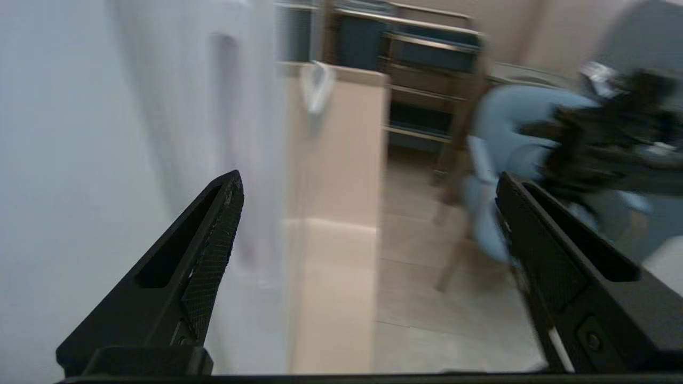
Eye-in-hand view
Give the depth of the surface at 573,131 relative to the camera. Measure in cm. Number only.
56.9
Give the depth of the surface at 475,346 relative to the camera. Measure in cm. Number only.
141.9
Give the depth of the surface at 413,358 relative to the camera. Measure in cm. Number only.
134.2
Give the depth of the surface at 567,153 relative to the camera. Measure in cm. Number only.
59.0
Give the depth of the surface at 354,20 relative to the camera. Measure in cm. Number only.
167.4
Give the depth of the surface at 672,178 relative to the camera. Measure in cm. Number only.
55.1
